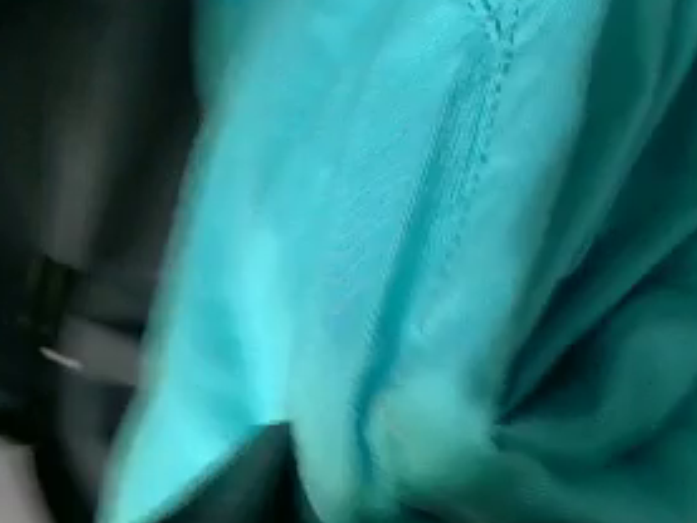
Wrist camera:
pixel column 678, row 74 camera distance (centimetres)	12
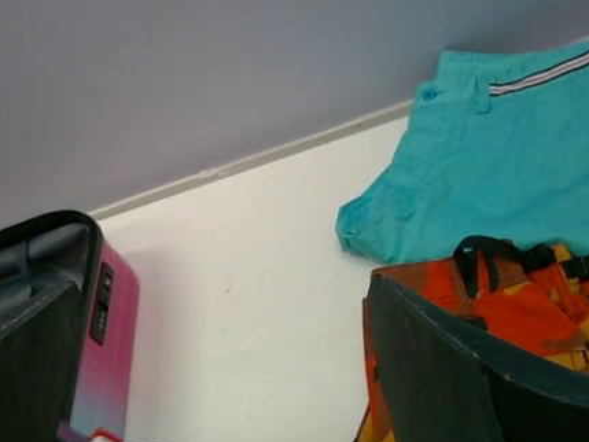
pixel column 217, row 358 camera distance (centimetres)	57
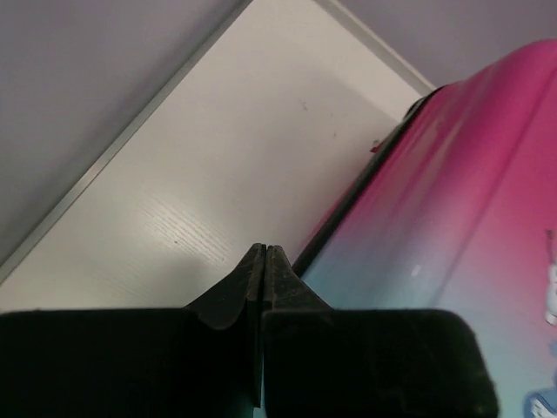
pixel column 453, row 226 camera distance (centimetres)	19
